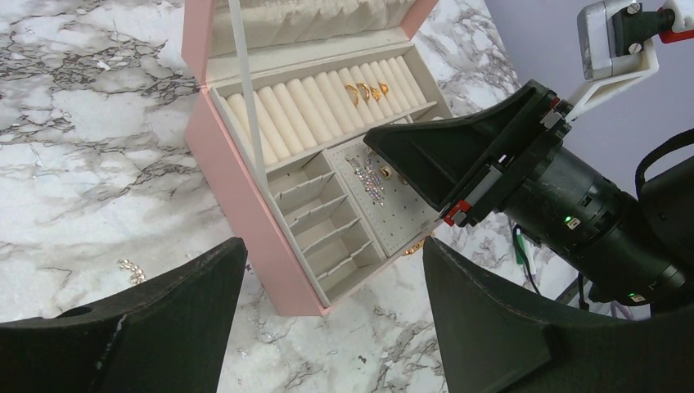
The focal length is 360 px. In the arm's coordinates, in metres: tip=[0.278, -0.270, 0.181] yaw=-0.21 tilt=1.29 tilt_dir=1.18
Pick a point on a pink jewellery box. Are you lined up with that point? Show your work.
Pink jewellery box: at (312, 73)
Going straight down, the gripper lands at: (228, 289)
Error right in the image ~ 0.028 m
Error up in the image ~ 0.167 m
Image right, in the arm's axes = (cos(yaw), sin(yaw)) = (cos(-0.21), sin(-0.21)) = (0.978, -0.208)
Image up, in the arm's axes = (-sin(yaw), cos(yaw)) = (0.208, 0.978)
Move = error right * image right + error up * image up = 0.028 * (0.978, -0.208) + 0.167 * (0.208, 0.978) = (0.062, 0.158) m
Target = tip + move = (0.278, -0.270) + (0.062, 0.158) = (0.340, -0.112) m
Length of the move = sqrt(0.062**2 + 0.158**2) = 0.170 m
Lined up (within 0.02 m)? 0.170 >= 0.02, so no
